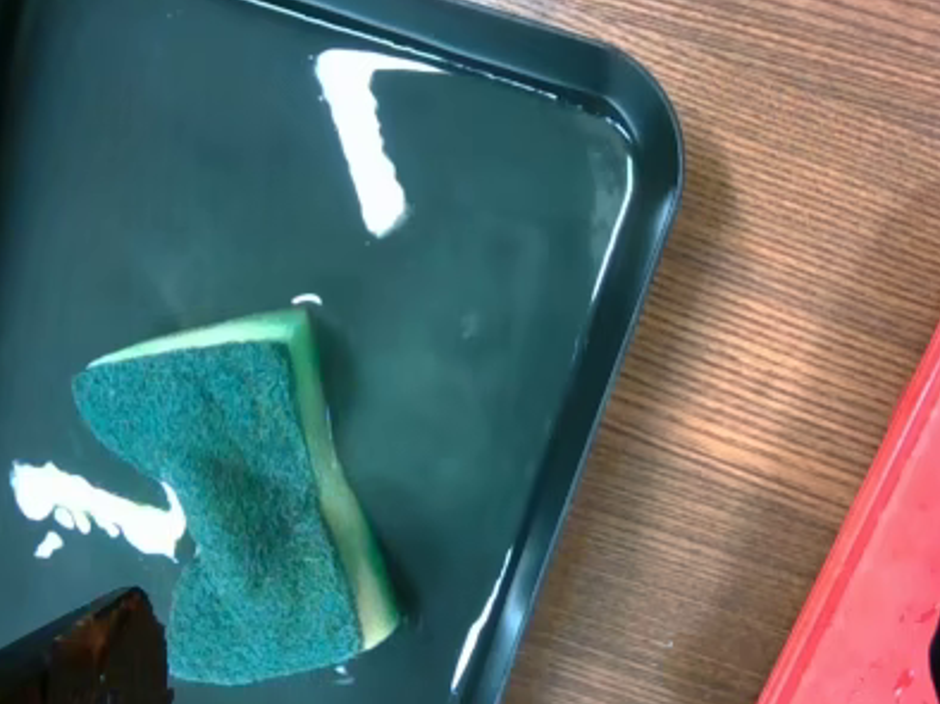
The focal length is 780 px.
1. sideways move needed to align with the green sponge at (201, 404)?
About 3.3 inches to the left, I think.
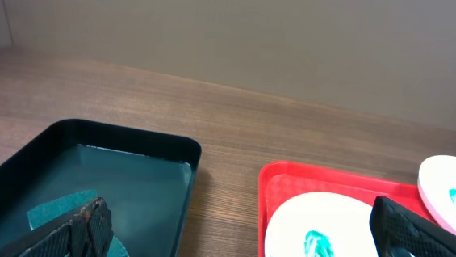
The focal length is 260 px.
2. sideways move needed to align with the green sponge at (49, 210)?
About 6.5 inches to the left, I think.
